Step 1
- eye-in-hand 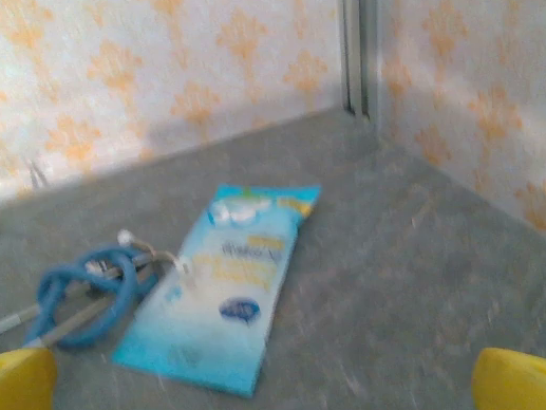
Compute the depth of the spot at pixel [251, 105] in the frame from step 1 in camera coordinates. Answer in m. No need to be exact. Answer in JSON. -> {"estimate_m": 0.51}
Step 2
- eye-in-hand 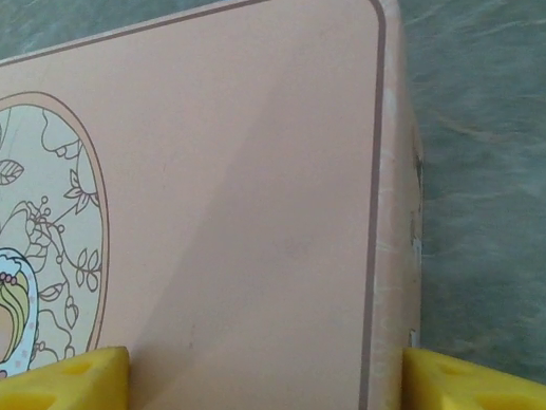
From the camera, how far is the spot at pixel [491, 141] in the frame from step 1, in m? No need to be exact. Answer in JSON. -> {"estimate_m": 0.38}
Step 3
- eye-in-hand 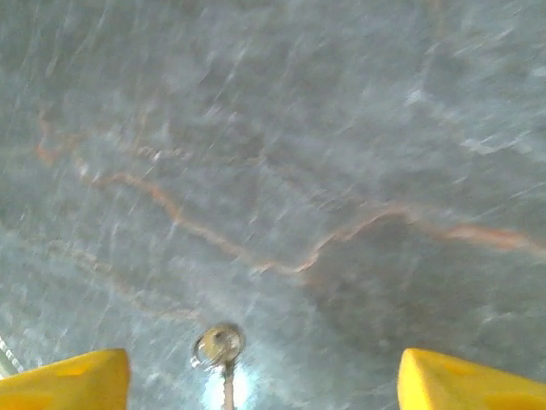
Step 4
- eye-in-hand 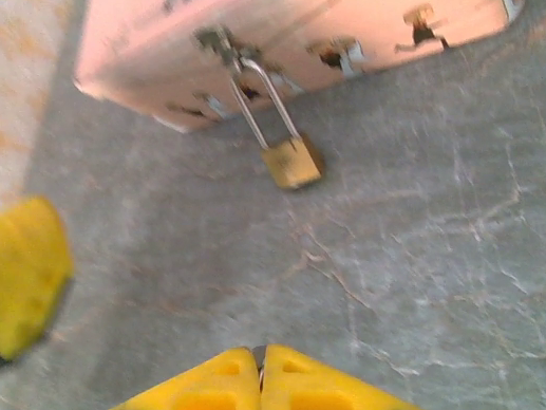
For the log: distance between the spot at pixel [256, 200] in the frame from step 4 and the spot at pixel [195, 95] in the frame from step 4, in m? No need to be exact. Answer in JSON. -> {"estimate_m": 0.08}
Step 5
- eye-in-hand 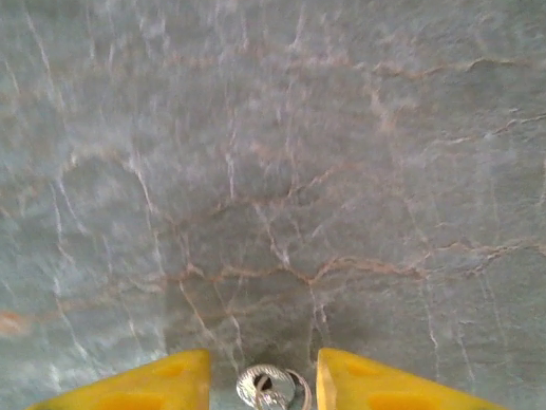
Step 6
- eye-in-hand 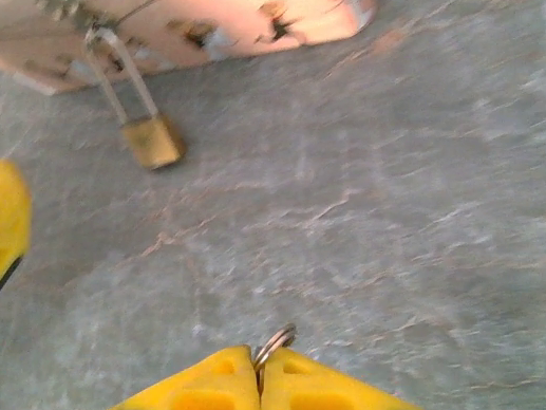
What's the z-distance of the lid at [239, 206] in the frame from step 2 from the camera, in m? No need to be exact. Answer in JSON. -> {"estimate_m": 0.09}
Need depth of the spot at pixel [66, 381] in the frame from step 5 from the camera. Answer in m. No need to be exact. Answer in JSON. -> {"estimate_m": 0.11}
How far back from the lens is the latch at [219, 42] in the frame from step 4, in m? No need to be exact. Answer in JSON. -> {"estimate_m": 0.20}
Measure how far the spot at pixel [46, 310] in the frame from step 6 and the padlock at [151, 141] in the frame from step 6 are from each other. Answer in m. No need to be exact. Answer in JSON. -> {"estimate_m": 0.13}
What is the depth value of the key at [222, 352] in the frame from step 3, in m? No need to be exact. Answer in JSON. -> {"estimate_m": 0.16}
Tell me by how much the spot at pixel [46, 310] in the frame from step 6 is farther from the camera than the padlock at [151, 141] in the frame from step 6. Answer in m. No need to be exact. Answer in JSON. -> {"estimate_m": 0.04}
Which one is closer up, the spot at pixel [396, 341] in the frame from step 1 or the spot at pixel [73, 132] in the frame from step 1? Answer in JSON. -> {"estimate": "spot at pixel [396, 341] in the frame from step 1"}
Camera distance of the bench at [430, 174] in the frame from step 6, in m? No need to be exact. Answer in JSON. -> {"estimate_m": 0.17}
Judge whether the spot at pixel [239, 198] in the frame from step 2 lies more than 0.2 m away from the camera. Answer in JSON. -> {"estimate": false}
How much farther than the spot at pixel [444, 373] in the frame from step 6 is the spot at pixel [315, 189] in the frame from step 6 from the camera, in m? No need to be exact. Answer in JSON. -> {"estimate_m": 0.04}
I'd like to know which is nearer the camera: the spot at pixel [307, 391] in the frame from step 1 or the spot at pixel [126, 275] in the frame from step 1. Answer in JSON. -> {"estimate": "spot at pixel [307, 391] in the frame from step 1"}
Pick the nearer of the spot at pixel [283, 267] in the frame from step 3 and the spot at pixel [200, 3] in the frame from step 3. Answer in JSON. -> {"estimate": "spot at pixel [283, 267] in the frame from step 3"}
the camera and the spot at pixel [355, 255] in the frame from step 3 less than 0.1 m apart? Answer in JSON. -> {"estimate": false}
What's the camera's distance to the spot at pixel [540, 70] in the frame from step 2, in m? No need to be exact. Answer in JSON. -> {"estimate_m": 0.15}
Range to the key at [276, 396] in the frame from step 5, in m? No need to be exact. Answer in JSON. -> {"estimate_m": 0.11}
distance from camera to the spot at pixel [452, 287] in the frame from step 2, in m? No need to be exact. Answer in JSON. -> {"estimate_m": 0.15}
